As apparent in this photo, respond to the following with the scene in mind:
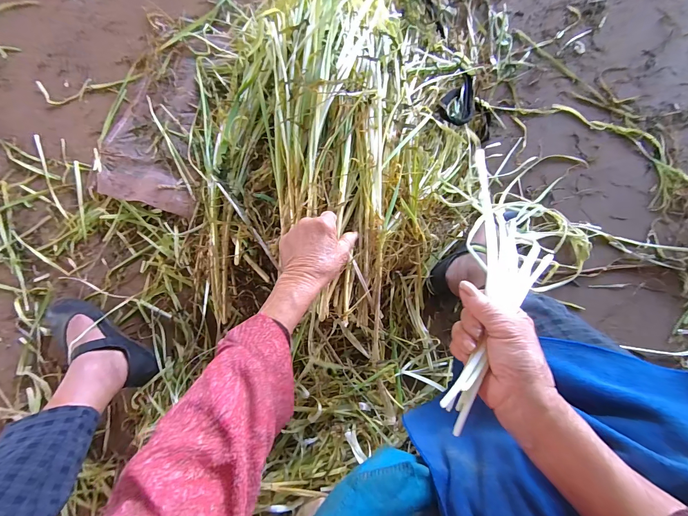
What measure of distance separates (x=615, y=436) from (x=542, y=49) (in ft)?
2.55

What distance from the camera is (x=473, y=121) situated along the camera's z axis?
61.0cm

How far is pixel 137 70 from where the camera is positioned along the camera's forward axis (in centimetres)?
65.9

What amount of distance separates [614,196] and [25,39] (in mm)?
1304

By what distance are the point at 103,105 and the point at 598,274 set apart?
107.1cm

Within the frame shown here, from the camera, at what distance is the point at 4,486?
32.8cm

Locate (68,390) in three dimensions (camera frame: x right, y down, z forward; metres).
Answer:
(-0.396, 0.190, 0.438)

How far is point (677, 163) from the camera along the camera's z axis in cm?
63.6

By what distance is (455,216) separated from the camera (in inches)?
23.63

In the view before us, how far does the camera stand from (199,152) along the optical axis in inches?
23.80

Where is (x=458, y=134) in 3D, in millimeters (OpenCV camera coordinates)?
(219, -237, 583)

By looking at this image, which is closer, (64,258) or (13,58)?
(64,258)

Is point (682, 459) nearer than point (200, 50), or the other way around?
point (682, 459)

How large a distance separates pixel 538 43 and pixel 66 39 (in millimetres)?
1049

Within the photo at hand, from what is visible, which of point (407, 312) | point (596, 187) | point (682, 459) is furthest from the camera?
point (596, 187)

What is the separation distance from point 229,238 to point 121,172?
313 millimetres

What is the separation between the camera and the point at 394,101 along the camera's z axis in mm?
476

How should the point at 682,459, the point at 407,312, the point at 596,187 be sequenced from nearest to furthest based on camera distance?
the point at 682,459, the point at 407,312, the point at 596,187

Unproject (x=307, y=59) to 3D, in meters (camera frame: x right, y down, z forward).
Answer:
(-0.055, -0.298, 0.457)

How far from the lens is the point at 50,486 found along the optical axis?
353 millimetres

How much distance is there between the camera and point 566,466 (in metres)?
0.22

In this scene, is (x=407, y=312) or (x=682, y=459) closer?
(x=682, y=459)

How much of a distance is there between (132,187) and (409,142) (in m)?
0.53
